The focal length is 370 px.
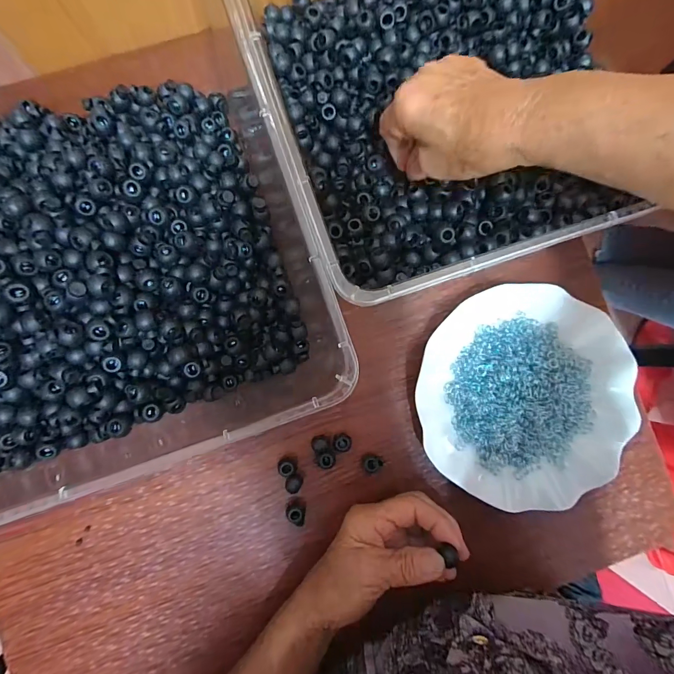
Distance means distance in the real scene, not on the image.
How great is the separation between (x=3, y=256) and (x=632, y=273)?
889 mm

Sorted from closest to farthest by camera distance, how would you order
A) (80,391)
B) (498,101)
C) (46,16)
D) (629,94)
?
(629,94) < (498,101) < (80,391) < (46,16)

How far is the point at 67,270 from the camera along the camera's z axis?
0.247 m

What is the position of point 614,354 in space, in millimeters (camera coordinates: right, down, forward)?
(234, 14, 311)

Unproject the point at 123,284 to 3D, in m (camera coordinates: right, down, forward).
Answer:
(-0.144, -0.035, 0.249)

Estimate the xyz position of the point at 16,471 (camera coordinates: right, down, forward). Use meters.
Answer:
(-0.224, 0.094, 0.257)

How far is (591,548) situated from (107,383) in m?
0.429

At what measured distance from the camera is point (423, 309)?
0.333m

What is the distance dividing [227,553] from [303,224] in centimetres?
27.8

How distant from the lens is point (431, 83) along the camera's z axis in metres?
0.221

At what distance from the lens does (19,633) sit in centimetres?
29.7

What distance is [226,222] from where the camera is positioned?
0.292m

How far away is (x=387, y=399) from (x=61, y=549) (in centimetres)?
29.8

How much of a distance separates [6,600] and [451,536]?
0.360 metres

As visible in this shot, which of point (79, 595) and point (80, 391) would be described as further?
point (79, 595)

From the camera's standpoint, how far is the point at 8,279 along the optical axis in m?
0.235

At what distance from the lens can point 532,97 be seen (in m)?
0.193

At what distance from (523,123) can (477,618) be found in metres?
0.297

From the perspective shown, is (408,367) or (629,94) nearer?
(629,94)

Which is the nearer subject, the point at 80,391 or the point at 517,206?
the point at 80,391

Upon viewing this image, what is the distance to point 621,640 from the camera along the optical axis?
6.74 inches

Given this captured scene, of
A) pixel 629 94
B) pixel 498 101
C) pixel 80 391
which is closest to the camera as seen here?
pixel 629 94

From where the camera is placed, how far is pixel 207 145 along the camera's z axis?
29.7cm
